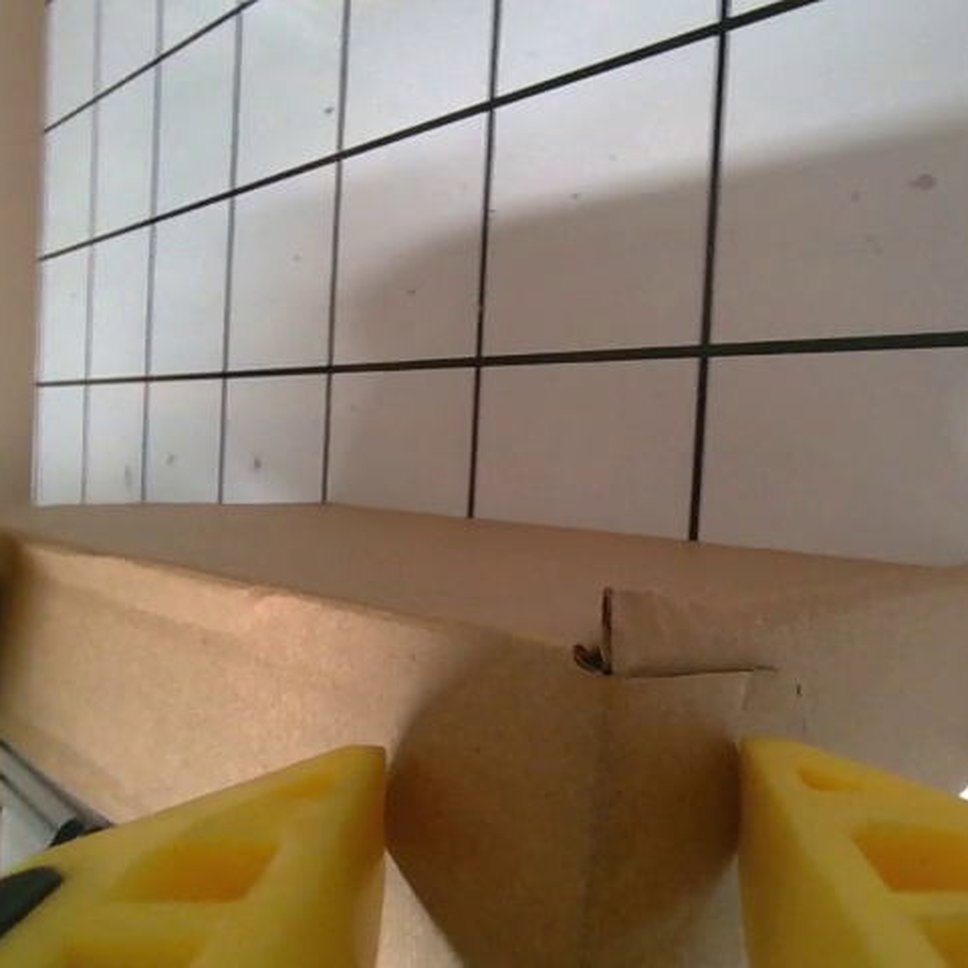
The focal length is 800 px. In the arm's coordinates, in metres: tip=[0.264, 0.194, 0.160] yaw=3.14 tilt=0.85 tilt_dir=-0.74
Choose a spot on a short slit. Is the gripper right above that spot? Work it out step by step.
Short slit: at (606, 634)
Spot straight below the gripper: (561, 786)
Offset right in the image ≈ 0.015 m
Offset up in the image ≈ 0.019 m
Image right, in the arm's axes = (cos(yaw), sin(yaw)) = (cos(3.14), sin(3.14)) = (-1.000, 0.002)
Image up, in the arm's axes = (-sin(yaw), cos(yaw)) = (-0.002, -1.000)
Move = offset right * image right + offset up * image up = 0.015 * (-1.000, 0.002) + 0.019 * (-0.002, -1.000) = (-0.015, -0.019) m
Goal = tip + move = (0.264, 0.194) + (-0.015, -0.019) = (0.249, 0.175) m
Length of the move = sqrt((-0.015)^2 + (-0.019)^2) = 0.024 m
Lined up (within 0.02 m)? 0.024 >= 0.02, so no
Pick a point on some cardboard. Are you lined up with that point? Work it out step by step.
Cardboard: at (303, 626)
Spot straight below the gripper: (561, 786)
Offset right in the image ≈ -0.034 m
Offset up in the image ≈ 0.018 m
Image right, in the arm's axes = (cos(yaw), sin(yaw)) = (cos(3.14), sin(3.14)) = (-1.000, 0.002)
Image up, in the arm's axes = (-sin(yaw), cos(yaw)) = (-0.002, -1.000)
Move = offset right * image right + offset up * image up = -0.034 * (-1.000, 0.002) + 0.018 * (-0.002, -1.000) = (0.034, -0.018) m
Goal = tip + move = (0.264, 0.194) + (0.034, -0.018) = (0.298, 0.176) m
Length of the move = sqrt(0.034^2 + (-0.018)^2) = 0.038 m
Lined up (within 0.02 m)? 0.038 >= 0.02, so no
